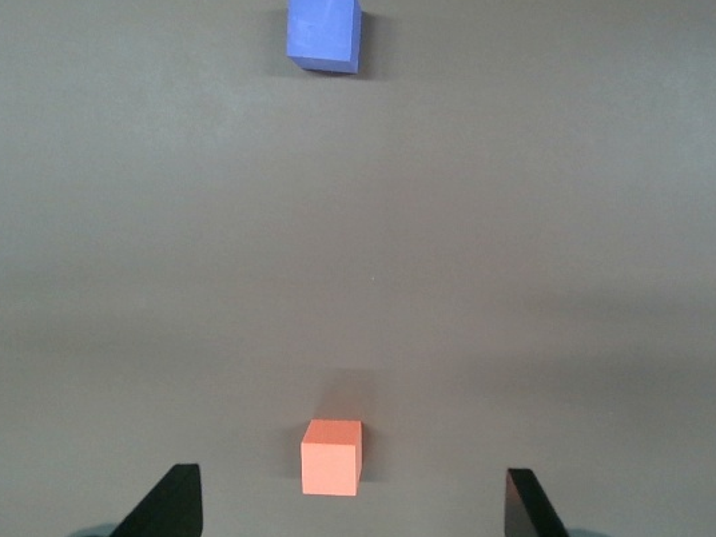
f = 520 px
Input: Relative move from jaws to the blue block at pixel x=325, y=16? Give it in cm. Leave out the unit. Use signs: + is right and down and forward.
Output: (-4.7, -27.0, 33.7)
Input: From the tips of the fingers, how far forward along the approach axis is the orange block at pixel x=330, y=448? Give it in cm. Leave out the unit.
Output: 39.4
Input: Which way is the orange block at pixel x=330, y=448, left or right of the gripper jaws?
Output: left
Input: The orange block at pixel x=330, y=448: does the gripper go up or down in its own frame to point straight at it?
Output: down
